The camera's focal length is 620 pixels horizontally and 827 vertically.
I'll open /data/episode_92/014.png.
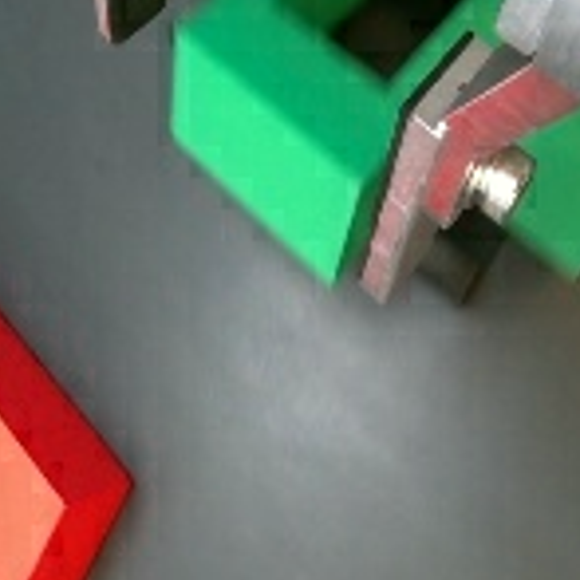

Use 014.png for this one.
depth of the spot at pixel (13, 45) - 11 inches
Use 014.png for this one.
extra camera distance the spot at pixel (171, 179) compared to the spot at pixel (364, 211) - 4 inches
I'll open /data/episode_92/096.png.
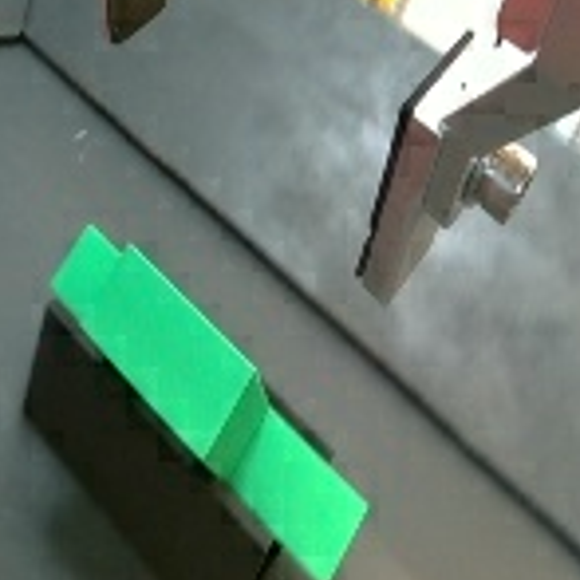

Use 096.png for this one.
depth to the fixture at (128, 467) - 10 inches
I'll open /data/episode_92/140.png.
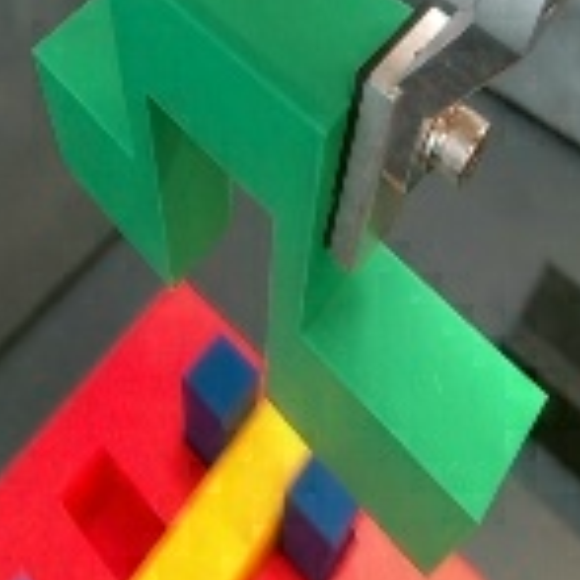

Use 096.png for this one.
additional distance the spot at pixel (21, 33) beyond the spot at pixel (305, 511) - 11 inches
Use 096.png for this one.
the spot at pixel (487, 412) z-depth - 17 inches
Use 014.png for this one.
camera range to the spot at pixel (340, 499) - 9 inches
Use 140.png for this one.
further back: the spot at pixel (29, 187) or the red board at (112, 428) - the spot at pixel (29, 187)
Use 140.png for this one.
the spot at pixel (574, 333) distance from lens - 19 inches
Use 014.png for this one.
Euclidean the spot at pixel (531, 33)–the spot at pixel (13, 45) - 10 inches
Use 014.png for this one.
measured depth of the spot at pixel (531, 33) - 4 inches
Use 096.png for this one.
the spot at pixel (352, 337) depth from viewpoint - 18 inches
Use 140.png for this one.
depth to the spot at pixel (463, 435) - 6 inches
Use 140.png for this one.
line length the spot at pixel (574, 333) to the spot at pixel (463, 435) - 14 inches
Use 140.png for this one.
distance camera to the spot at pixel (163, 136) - 7 inches
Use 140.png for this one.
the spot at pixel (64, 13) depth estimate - 18 inches
